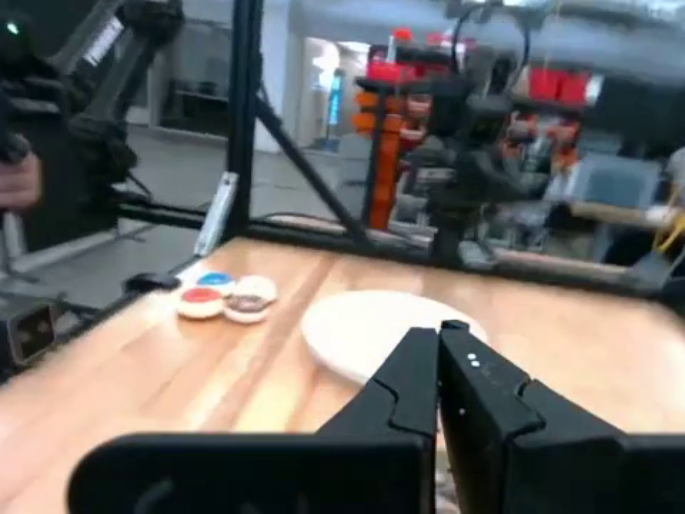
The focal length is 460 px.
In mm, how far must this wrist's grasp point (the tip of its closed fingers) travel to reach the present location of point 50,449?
326

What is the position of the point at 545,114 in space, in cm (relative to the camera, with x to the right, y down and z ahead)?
(95.4, -66.7, 208.6)

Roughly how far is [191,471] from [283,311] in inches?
20.81

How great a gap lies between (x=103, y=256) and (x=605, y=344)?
2768 mm

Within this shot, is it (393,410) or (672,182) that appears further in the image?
(672,182)

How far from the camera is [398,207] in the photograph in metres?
2.548

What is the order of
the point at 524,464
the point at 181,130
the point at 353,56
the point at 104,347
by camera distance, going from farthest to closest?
the point at 181,130
the point at 353,56
the point at 104,347
the point at 524,464

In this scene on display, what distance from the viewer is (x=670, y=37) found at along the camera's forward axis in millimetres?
3636

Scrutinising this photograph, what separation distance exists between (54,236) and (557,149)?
2.659 metres

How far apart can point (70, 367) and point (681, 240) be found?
8.557 feet

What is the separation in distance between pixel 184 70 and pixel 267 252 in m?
4.412

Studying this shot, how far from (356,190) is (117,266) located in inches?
53.97

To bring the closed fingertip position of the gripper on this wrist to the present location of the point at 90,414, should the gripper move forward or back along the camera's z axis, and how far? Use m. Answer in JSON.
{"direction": "forward", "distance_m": 0.255}

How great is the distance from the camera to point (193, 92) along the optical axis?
4602 mm

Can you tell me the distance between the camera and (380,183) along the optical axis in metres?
2.618

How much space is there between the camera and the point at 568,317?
0.625 metres

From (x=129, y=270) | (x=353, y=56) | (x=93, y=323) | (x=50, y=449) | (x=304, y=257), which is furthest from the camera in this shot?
(x=353, y=56)

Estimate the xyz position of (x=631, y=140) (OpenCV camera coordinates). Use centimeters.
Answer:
(245.6, -99.2, 369.8)

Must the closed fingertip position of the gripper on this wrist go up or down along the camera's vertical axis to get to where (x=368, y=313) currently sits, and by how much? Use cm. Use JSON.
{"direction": "down", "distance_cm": 4.8}

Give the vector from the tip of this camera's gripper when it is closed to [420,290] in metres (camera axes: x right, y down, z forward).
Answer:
(0.092, 0.030, 0.561)

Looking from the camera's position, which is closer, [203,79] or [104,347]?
[104,347]

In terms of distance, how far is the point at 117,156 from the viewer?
835 millimetres

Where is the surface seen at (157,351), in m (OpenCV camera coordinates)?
(-0.170, 0.088, 0.450)

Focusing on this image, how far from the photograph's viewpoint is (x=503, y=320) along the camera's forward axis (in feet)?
1.963

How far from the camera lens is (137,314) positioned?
1.690ft

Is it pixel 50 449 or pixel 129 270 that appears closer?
pixel 50 449

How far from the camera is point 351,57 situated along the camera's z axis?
4.255 metres
